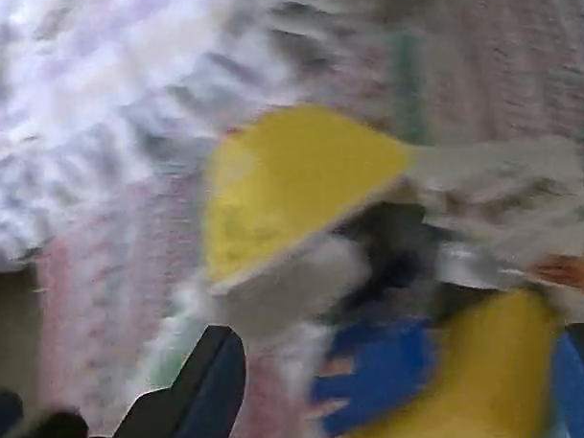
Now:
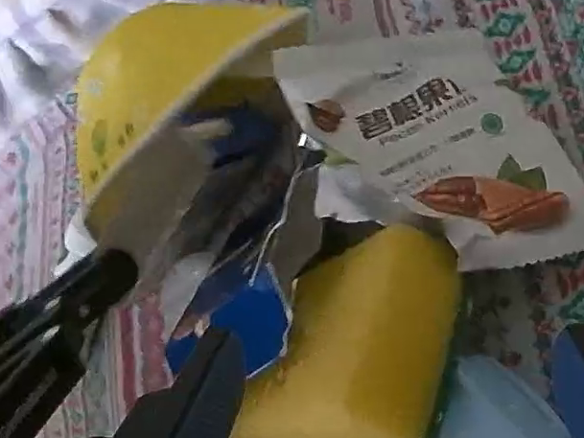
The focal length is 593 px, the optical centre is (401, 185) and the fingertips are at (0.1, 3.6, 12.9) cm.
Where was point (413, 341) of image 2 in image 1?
[519, 380]
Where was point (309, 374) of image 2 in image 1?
[422, 409]
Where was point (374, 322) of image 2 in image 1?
[485, 365]
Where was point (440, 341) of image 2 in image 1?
[542, 380]
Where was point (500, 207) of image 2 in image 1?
out of view
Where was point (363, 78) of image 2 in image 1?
[481, 174]
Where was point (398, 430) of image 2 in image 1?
out of view
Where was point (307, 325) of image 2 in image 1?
[426, 369]
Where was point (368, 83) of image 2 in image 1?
[486, 179]
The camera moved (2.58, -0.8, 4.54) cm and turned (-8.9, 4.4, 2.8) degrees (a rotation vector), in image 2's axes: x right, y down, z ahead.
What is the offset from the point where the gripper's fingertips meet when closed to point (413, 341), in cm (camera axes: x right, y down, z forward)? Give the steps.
In image 1: (519, 380)
Lens distortion: too large to triangulate
Depth by eye ≈ 14.1 cm
Right of the camera = (x - centre x) * depth / focal length = (413 - 401) * 14.1 / 593 = 0.3 cm
Down from the camera = (y - centre y) * depth / focal length = (341 - 185) * 14.1 / 593 = 3.7 cm
From the fingertips = (right, down, depth) - fingertips = (0.3, 3.7, 14.1) - (0.1, 3.6, 12.9) = (0.2, 0.1, 1.2) cm
Would the fingertips close on that exact spot? maybe
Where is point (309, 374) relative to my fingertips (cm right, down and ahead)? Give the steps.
In image 1: (422, 409)
Lens distortion: too large to triangulate
Depth by eye ≈ 14.3 cm
Right of the camera ≈ -2.3 cm
Down from the camera ≈ 4.8 cm
From the fingertips = (right, down, depth) - fingertips = (-2.3, 4.8, 14.3) - (0.1, 3.6, 12.9) = (-2.4, 1.2, 1.4) cm
Would the fingertips close on that exact spot? maybe
